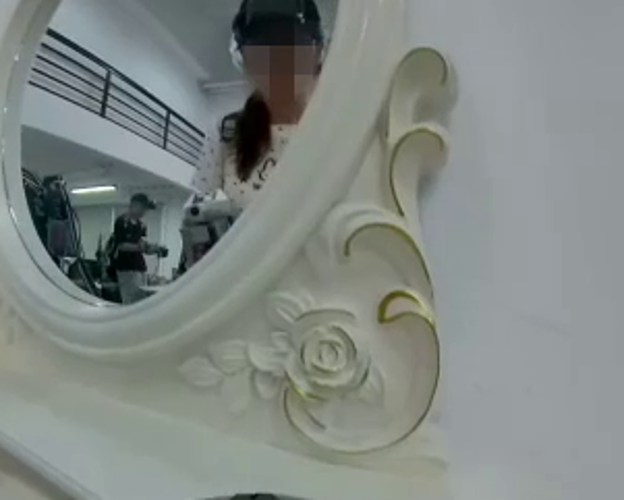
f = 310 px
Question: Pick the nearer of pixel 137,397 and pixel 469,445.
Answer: The closer one is pixel 469,445.

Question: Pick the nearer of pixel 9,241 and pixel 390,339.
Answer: The closer one is pixel 390,339.

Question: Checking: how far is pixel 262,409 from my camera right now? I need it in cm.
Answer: Looks like 23.0 centimetres.

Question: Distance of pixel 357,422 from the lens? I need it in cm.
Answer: 21.5 centimetres or so.

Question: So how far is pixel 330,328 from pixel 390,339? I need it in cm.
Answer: Roughly 4.3 centimetres in a straight line.

